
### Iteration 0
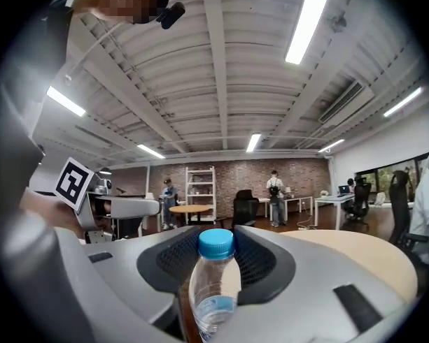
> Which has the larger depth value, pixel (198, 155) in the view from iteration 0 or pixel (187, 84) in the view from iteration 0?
pixel (198, 155) in the view from iteration 0
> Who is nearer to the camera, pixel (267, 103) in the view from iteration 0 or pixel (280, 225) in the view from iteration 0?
pixel (267, 103) in the view from iteration 0

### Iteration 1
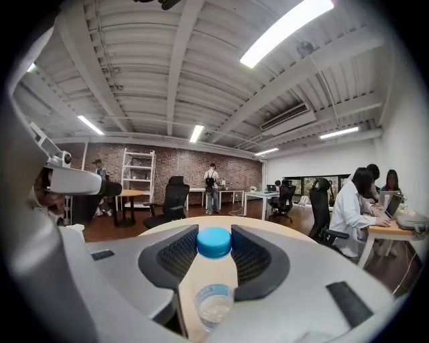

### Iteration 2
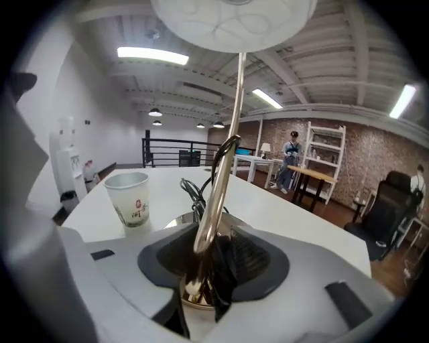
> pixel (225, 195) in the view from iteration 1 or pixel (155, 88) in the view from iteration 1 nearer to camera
pixel (155, 88) in the view from iteration 1
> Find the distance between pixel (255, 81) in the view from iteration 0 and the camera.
approx. 1.51 m
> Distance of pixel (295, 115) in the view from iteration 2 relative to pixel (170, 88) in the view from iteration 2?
approx. 4.64 m
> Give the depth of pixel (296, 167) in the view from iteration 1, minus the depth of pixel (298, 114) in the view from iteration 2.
1.62 m
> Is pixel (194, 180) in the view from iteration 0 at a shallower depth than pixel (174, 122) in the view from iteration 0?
no
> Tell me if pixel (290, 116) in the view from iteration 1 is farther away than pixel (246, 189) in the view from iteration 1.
no
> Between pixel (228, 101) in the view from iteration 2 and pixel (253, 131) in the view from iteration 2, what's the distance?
approx. 1.85 m
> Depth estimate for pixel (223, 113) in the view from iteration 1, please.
approx. 2.71 m
